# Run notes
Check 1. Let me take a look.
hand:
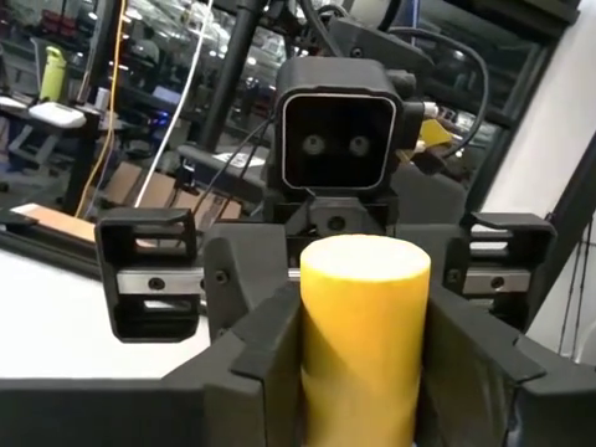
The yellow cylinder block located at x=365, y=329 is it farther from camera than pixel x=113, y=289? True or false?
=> false
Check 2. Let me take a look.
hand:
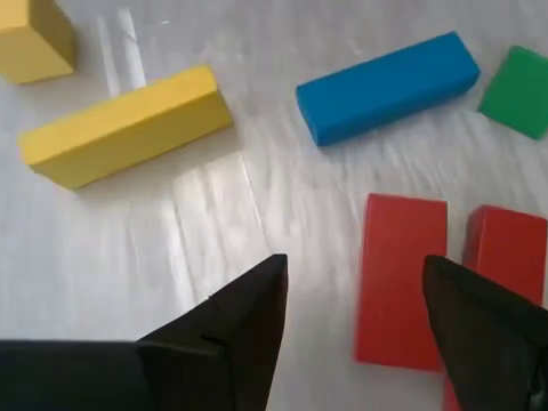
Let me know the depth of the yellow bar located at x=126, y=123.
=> about 14.2 cm
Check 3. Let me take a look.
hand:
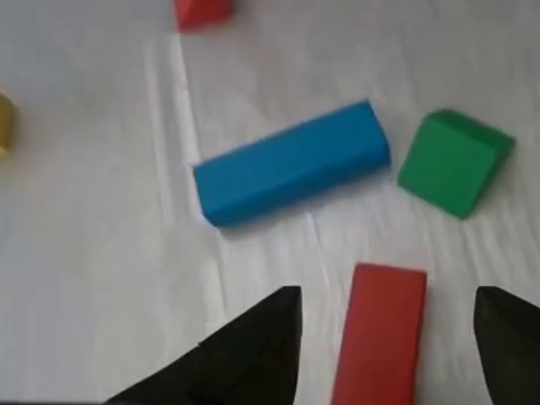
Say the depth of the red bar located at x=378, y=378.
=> about 14.5 cm
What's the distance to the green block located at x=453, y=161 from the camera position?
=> about 17.0 cm
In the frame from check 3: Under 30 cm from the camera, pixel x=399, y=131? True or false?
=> true
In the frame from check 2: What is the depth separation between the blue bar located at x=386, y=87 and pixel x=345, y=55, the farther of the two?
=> about 2.5 cm
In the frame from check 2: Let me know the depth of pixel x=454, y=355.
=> about 8.0 cm
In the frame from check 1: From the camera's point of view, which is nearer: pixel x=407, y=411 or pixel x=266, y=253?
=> pixel x=407, y=411
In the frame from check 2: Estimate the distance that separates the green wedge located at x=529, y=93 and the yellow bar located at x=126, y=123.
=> about 16.2 cm
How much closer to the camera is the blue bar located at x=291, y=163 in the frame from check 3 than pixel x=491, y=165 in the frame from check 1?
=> 301.7 cm
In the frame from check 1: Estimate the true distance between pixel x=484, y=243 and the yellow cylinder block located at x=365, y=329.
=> about 11.0 cm
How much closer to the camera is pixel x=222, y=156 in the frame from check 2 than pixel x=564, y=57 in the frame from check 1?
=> 275.3 cm
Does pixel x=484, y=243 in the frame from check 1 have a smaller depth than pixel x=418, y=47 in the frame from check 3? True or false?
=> true
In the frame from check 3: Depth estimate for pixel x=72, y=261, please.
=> about 21.5 cm
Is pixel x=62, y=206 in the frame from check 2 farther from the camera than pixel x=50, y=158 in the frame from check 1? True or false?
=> false
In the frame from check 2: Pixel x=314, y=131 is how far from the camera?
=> about 15.0 cm
